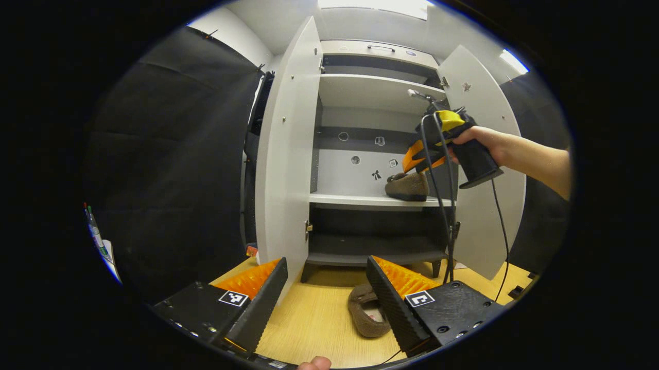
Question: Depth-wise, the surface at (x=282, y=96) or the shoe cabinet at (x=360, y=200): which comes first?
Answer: Going with the surface at (x=282, y=96).

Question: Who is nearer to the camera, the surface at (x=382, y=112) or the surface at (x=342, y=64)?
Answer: The surface at (x=342, y=64).

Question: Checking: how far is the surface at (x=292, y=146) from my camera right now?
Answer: It's roughly 29.2 cm from the lens.

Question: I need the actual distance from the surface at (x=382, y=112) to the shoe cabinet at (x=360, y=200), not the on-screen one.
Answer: About 57.2 cm.

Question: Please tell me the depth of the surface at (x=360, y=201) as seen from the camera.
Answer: 42.1 cm from the camera.

